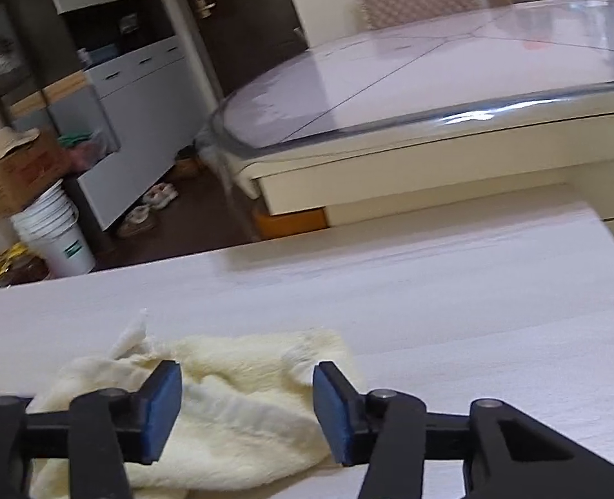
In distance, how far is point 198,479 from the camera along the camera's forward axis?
8.01 inches

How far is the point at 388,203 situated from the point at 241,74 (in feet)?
10.61

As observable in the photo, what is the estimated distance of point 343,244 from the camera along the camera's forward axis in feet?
1.37

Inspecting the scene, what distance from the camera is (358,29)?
1674 mm

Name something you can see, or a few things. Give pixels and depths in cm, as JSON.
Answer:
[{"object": "towel", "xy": [236, 438], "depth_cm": 21.6}]

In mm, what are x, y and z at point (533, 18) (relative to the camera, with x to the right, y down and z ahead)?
(436, -427, 751)

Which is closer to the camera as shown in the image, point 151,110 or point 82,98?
point 82,98

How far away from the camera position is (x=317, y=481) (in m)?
0.21

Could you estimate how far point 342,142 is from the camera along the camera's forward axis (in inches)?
15.16

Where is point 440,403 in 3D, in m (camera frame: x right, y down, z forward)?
(0.072, 0.079, 0.237)

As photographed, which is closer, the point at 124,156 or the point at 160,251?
the point at 160,251

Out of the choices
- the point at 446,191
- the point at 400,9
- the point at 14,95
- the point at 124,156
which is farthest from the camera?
the point at 124,156

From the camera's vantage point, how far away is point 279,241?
458 mm

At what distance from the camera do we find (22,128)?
2163 mm

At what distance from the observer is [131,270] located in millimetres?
507

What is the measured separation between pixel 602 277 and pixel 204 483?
0.27 m

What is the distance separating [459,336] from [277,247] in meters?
0.22

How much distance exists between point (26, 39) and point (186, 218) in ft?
4.48
